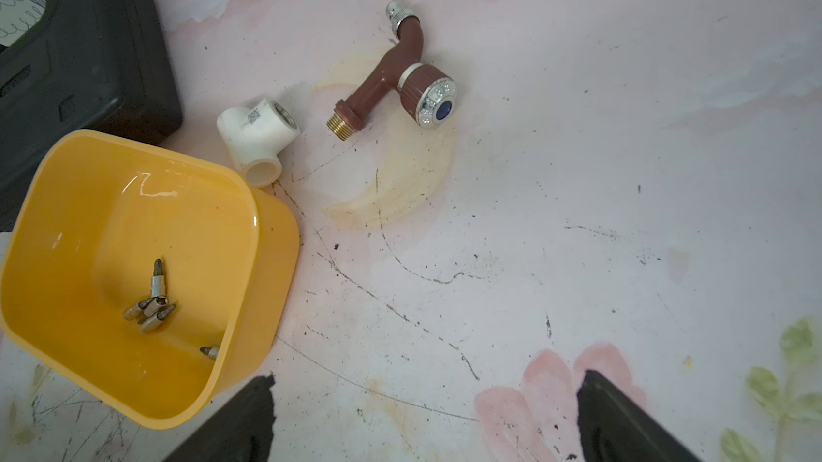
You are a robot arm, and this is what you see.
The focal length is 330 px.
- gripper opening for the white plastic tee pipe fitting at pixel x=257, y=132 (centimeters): 5.9
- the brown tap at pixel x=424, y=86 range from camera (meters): 0.226
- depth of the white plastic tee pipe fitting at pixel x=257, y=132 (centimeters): 26.2
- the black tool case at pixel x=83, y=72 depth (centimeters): 28.6
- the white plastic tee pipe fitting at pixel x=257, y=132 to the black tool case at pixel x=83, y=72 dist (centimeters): 17.7
